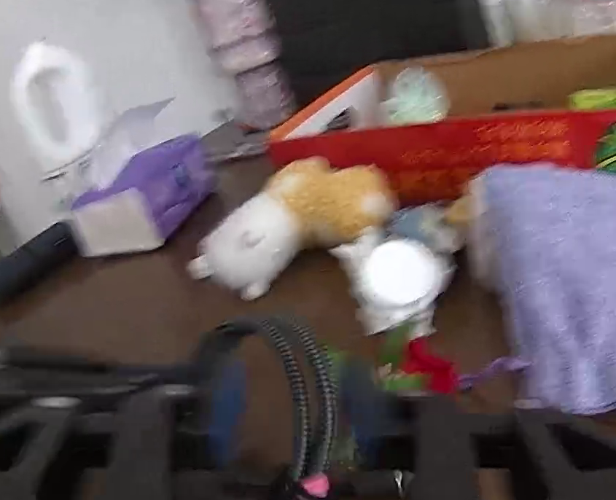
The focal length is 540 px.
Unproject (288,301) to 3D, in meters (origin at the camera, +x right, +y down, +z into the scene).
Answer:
(-0.013, 0.034, 0.362)

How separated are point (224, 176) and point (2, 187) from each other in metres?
1.420

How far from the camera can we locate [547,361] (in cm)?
21.4

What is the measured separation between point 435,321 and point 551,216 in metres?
0.086

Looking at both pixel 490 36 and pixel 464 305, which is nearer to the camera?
pixel 464 305

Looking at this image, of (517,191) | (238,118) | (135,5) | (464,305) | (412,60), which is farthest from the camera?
(135,5)

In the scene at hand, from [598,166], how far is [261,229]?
23.2 cm

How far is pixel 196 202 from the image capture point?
567 mm

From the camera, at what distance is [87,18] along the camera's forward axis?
3.317 ft

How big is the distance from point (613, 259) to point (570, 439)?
18.6 centimetres

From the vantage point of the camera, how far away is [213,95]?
0.954m

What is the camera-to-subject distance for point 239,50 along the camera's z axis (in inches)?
28.62

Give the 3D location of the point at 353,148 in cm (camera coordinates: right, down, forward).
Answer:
(3.4, -7.6, 40.4)

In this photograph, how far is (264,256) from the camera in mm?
365

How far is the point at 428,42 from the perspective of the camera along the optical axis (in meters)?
0.582

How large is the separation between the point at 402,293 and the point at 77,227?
38.1 cm

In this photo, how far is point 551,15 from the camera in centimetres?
54.6

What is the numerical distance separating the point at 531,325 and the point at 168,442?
191 mm

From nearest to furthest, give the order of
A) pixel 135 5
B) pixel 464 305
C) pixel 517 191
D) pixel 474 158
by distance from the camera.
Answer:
pixel 517 191 < pixel 464 305 < pixel 474 158 < pixel 135 5

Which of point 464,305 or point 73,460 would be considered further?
point 464,305

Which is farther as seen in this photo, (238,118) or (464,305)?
(238,118)

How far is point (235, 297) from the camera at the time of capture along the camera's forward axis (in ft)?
1.270

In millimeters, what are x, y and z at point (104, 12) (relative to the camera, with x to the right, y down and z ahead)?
(-413, -482, 974)
